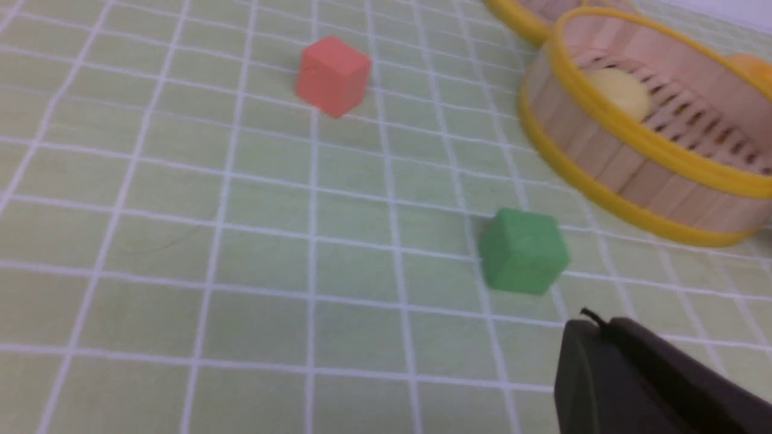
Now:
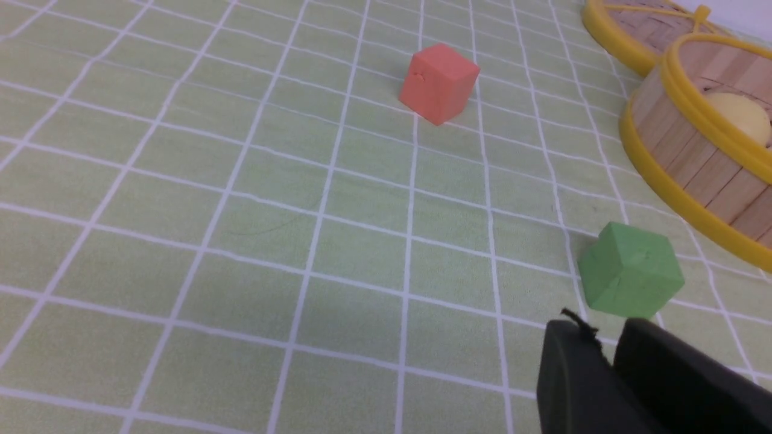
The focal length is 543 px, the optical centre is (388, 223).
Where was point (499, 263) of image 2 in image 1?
[403, 254]
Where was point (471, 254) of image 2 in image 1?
[375, 247]
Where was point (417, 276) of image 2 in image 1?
[322, 277]
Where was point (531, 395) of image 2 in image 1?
[437, 379]
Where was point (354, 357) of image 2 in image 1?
[262, 366]
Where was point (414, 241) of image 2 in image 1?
[317, 241]
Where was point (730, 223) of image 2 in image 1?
[618, 193]
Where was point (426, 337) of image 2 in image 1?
[333, 337]
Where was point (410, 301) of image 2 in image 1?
[316, 302]
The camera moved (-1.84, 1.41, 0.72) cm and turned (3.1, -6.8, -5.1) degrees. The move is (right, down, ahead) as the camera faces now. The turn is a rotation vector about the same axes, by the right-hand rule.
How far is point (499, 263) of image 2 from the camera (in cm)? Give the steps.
Match in image 1: (403, 254)
Lens distortion: small
With the camera's turn undone = (403, 254) rotated by (-3.1, 6.8, 5.1) degrees = (464, 288)
Shift in x = 464 - 499 = -35 px
Pixels from centre = 464 - 388 = 76 px
Depth = (focal length · move right - pixels from centre · move ahead) / shift = (543 · (-1.84) - 76 · 0.72) / (-35) = (-999.12 - 54.72) / (-35) = -1053.84 / (-35) = 30.1 cm
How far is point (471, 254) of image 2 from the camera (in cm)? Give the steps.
Match in image 1: (375, 247)
Lens distortion: small
With the camera's turn undone = (375, 247) rotated by (-3.1, 6.8, 5.1) degrees = (436, 278)
Shift in x = 436 - 471 = -35 px
Pixels from centre = 436 - 388 = 48 px
Depth = (focal length · move right - pixels from centre · move ahead) / shift = (543 · (-1.84) - 48 · 0.72) / (-35) = (-999.12 - 34.56) / (-35) = -1033.68 / (-35) = 29.5 cm
